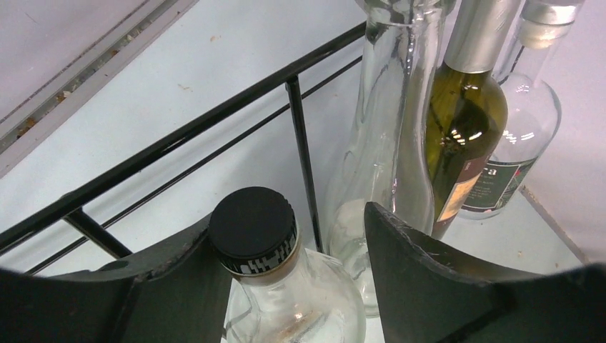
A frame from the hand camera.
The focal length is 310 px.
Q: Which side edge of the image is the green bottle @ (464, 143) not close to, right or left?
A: left
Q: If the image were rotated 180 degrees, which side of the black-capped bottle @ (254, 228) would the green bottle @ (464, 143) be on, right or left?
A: left
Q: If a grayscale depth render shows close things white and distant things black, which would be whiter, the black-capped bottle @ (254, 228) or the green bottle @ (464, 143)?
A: the black-capped bottle
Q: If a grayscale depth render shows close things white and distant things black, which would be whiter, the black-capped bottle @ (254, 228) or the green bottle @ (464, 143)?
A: the black-capped bottle
